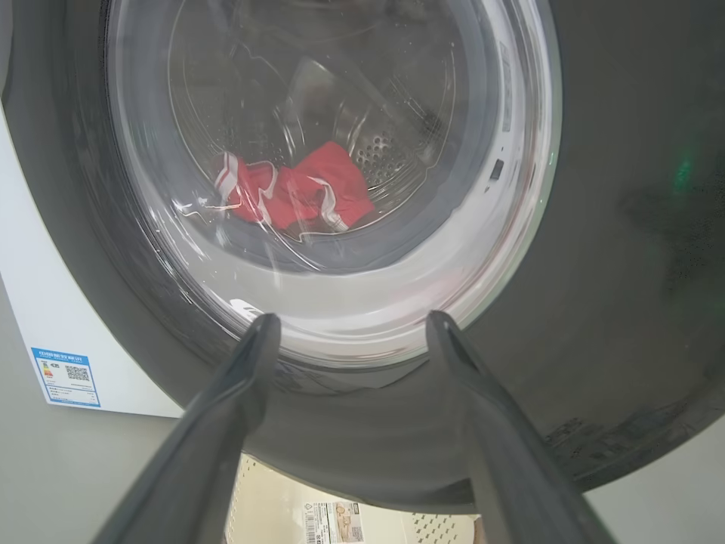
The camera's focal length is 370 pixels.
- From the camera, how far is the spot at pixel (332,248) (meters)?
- Close to 0.424 m.
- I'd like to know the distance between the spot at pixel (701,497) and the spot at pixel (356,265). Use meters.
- roughly 0.839 m
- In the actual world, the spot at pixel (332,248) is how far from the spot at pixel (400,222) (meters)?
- Close to 0.083 m.
